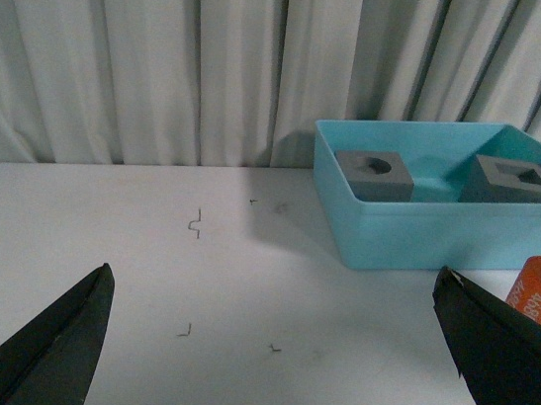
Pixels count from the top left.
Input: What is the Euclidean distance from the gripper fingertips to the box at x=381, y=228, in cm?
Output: It's 36.9 cm.
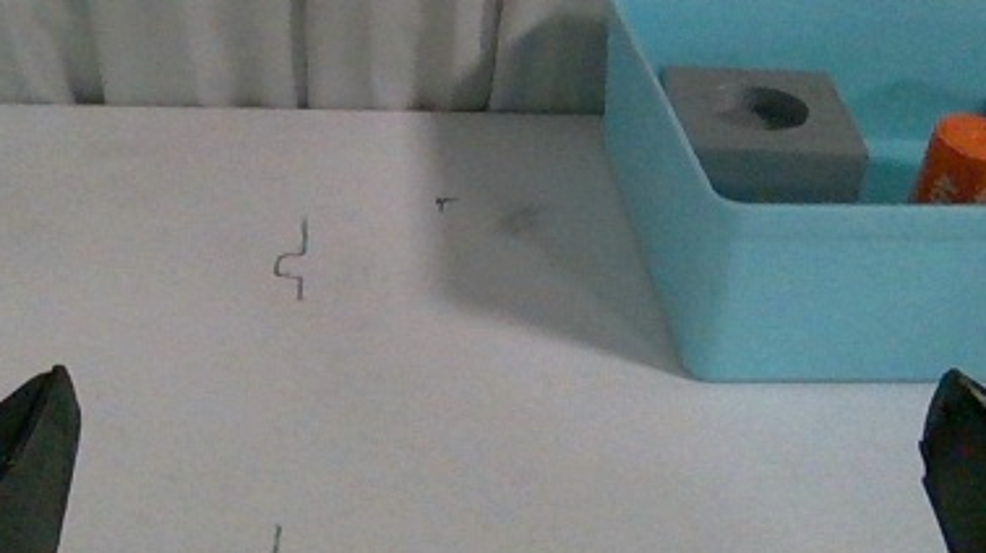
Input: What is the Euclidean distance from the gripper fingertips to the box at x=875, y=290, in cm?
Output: It's 39.5 cm.
